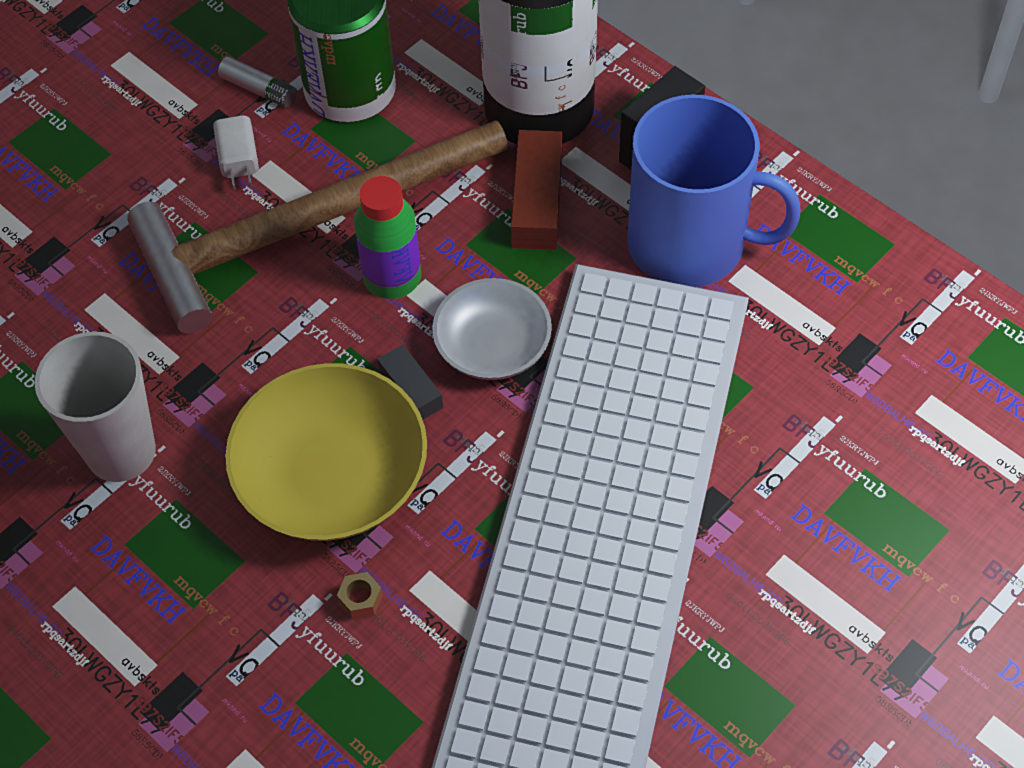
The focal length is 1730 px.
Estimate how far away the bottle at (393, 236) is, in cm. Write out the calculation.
Real size ≈ 4.2 cm
Endpoints: (357, 241), (416, 233)
Apparent size = sqrt((416 - 357)^2 + (241 - 233)^2) = 60 px
Distance = focal length * real size / apparent size = 1730 * 4.2 / 60 = 121.1 cm
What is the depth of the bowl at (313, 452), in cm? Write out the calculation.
Real size ≈ 13.7 cm
Endpoints: (226, 452), (426, 452)
Apparent size = 426 - 226 = 200 px
Distance = focal length * real size / apparent size = 1730 * 13.7 / 200 = 118.5 cm
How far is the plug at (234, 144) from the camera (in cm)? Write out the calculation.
Real size ≈ 4.8 cm
Endpoints: (230, 117), (240, 175)
Apparent size = sqrt((240 - 230)^2 + (175 - 117)^2) = 59 px
Distance = focal length * real size / apparent size = 1730 * 4.8 / 59 = 140.7 cm
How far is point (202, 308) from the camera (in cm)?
125.7
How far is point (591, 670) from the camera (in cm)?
111.6
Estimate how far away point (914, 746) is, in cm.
109.9
